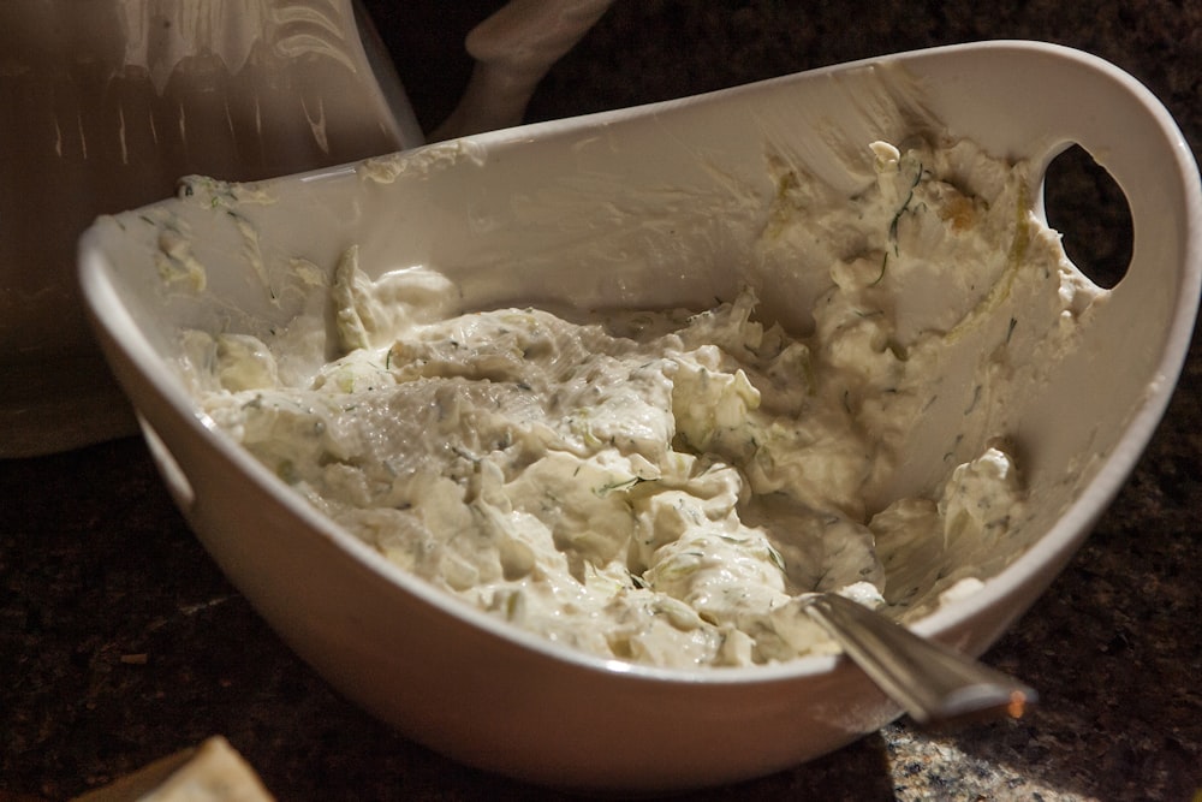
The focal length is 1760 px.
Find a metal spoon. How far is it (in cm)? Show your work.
Position in the image: (918, 667)
Opposite edges: (803, 603), (1019, 716)
Size in the image = √((1019 − 803)² + (716 − 603)²) = 244 px
Physical size ≈ 5.5 cm
Distance from the camera = focal length × physical size ÷ size in the image = 1760 × 5.5 ÷ 244 = 39.7 cm
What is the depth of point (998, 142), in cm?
55.6
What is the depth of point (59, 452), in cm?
57.4
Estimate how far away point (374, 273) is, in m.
0.57
